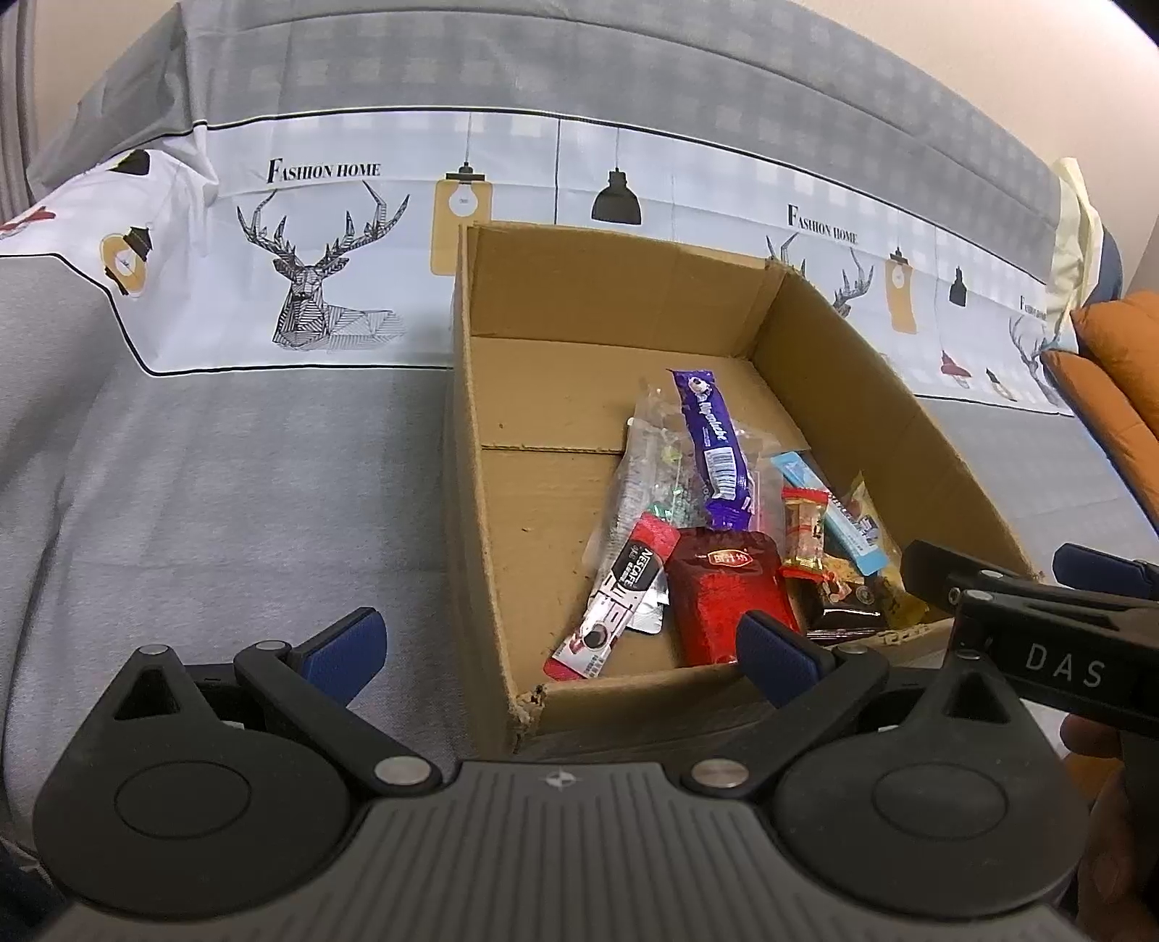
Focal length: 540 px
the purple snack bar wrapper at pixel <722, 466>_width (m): 0.027
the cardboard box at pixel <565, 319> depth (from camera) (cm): 42.9
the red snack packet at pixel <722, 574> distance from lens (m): 0.279
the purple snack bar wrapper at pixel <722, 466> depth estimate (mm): 300
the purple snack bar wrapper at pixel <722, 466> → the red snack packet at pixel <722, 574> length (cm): 6.3
